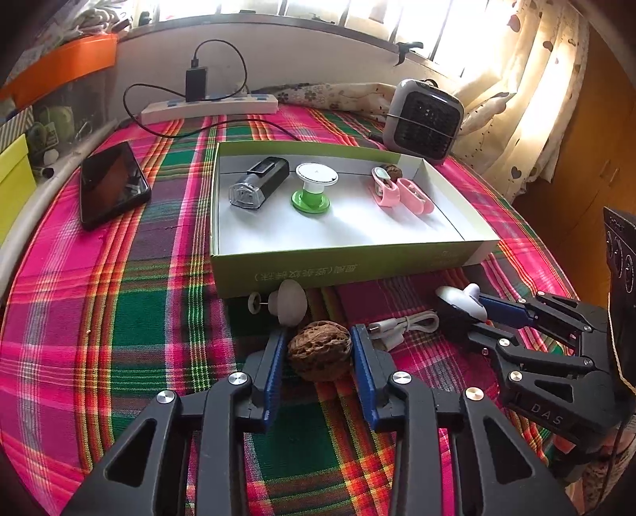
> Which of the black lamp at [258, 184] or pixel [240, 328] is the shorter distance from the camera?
Pixel [240, 328] is in front.
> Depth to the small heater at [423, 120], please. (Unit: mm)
About 300 mm.
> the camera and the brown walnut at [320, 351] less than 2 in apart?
No.
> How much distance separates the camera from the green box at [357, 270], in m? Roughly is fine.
Depth: 0.15 m.
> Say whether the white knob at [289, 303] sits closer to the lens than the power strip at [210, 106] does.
Yes.
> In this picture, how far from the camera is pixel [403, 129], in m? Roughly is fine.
Pixel [403, 129] sits about 0.32 m away.
